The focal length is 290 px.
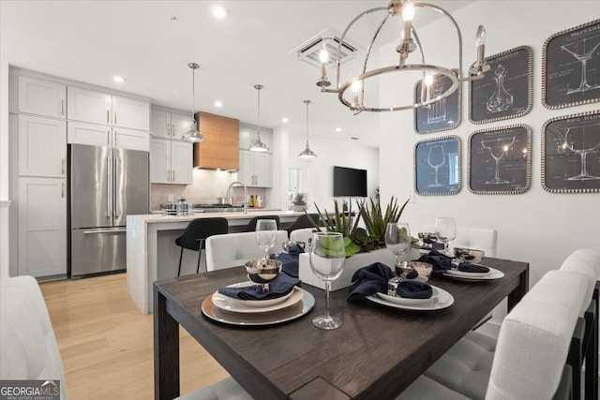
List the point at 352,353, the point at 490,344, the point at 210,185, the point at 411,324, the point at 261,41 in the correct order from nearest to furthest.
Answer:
the point at 352,353 < the point at 411,324 < the point at 490,344 < the point at 261,41 < the point at 210,185

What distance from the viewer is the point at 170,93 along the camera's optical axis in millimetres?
4211

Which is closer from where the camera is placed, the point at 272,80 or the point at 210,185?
the point at 272,80

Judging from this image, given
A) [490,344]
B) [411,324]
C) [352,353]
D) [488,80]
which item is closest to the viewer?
[352,353]

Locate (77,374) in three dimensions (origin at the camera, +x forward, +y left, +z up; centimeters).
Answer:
(172, 132, -104)

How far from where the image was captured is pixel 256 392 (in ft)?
1.84

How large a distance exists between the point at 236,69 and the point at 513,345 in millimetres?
3700

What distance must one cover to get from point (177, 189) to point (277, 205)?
6.47 ft

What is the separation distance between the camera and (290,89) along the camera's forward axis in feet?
13.6

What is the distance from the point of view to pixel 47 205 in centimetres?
360

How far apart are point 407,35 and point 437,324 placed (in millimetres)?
975

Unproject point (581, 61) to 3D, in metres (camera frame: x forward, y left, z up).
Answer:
(1.79, -1.74, 0.85)

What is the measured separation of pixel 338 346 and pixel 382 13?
2.69 m

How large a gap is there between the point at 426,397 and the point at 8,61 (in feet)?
15.9

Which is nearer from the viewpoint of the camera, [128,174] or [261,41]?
[261,41]

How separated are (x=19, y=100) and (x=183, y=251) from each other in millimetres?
2715

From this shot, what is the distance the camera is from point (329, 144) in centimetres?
730

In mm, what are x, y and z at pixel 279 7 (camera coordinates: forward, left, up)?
(2363, 164, 1572)

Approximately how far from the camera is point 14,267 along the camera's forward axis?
3.39 m

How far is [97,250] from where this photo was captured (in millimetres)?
3830

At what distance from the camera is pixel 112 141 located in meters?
4.05

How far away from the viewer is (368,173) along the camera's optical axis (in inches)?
332

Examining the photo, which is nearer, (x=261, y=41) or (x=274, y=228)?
(x=274, y=228)
